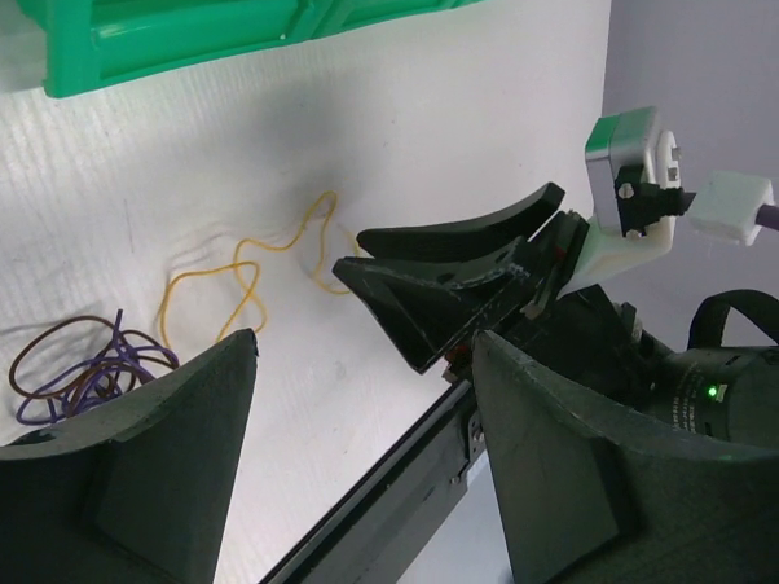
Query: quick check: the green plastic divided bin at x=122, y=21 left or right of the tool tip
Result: Left, as far as I can tell.
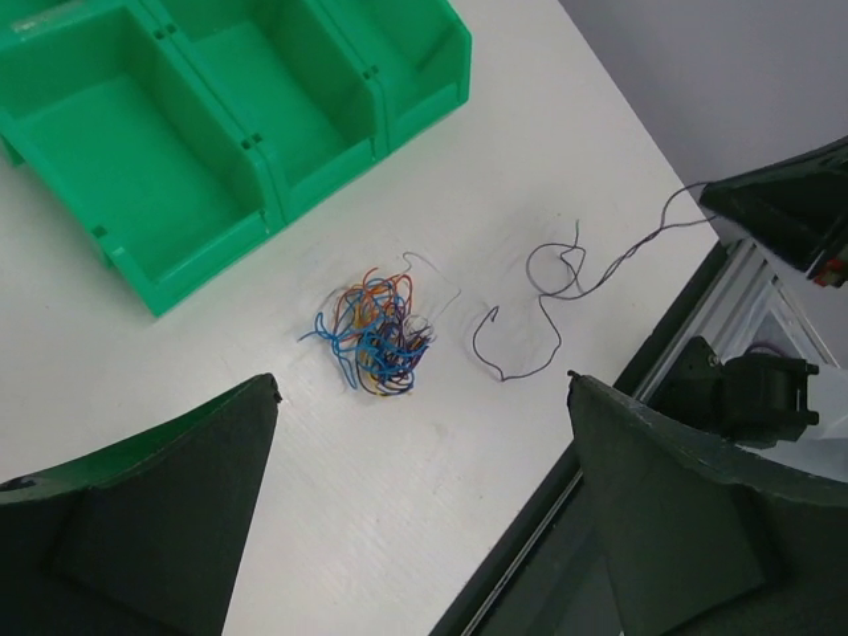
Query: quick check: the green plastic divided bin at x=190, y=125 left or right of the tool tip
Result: Left, as far as I can tell.
